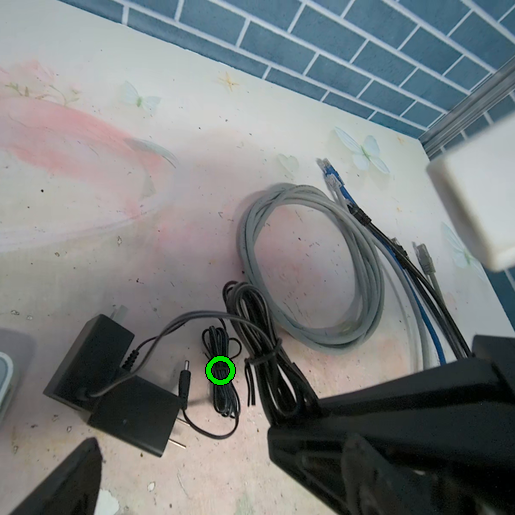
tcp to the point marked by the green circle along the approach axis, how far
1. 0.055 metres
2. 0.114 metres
2. 0.114 metres
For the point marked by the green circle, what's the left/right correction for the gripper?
Right by 0.003 metres.
